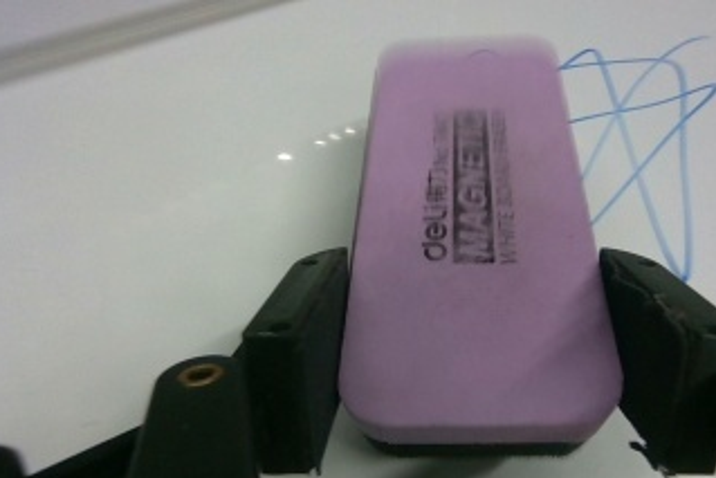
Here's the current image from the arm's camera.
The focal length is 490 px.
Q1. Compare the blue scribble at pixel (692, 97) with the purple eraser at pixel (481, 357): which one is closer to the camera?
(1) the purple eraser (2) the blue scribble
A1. 1

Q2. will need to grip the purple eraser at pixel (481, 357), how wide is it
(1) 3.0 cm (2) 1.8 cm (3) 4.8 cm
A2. 3

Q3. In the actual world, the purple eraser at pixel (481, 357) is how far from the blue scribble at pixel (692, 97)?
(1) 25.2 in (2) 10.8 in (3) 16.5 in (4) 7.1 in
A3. 4

